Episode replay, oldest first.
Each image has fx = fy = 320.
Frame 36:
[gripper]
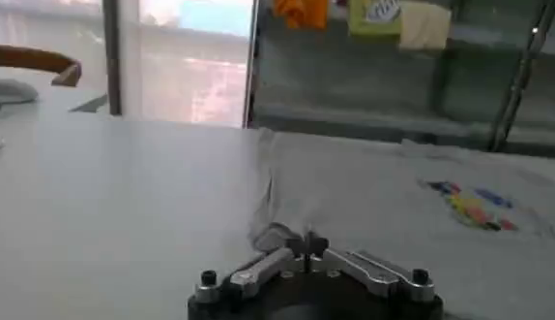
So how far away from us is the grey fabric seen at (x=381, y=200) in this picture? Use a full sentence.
The depth of the grey fabric seen at (x=381, y=200) is 16.8 inches.
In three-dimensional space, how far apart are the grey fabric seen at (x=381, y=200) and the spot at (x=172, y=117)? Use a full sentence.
The distance of the grey fabric seen at (x=381, y=200) from the spot at (x=172, y=117) is about 60.4 inches.
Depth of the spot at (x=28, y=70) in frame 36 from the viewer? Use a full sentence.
From where the picture was taken, the spot at (x=28, y=70) in frame 36 is about 58.2 inches away.
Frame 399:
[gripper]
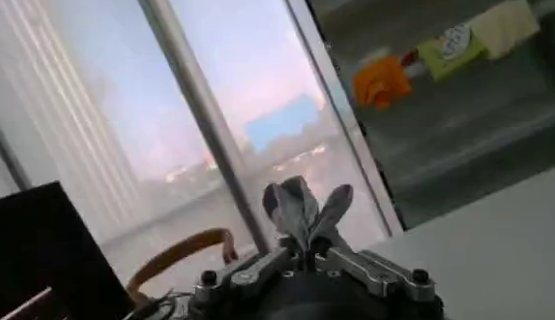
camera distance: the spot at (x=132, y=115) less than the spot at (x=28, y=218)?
No
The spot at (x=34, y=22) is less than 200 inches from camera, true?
Yes
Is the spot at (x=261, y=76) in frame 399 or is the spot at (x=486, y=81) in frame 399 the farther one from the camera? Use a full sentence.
Comparing the spot at (x=486, y=81) in frame 399 and the spot at (x=261, y=76) in frame 399, the more distant object is the spot at (x=261, y=76) in frame 399.
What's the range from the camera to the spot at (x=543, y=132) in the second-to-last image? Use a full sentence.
Relative to the camera, the spot at (x=543, y=132) in the second-to-last image sits at a depth of 56.7 inches.
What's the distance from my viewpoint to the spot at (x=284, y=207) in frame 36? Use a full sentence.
The distance from the camera to the spot at (x=284, y=207) in frame 36 comes out to 14.7 inches.
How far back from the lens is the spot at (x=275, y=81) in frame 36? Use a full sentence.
Seen from the camera, the spot at (x=275, y=81) in frame 36 lies at a depth of 59.1 inches.
